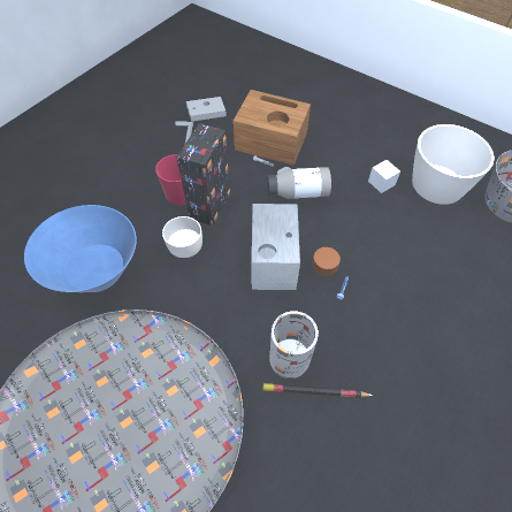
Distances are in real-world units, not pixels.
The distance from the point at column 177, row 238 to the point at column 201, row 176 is 10.9 cm.
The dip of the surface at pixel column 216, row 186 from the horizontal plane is 90°.
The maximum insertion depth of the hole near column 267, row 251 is 0.8 cm.
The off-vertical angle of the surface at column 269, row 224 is 90°.
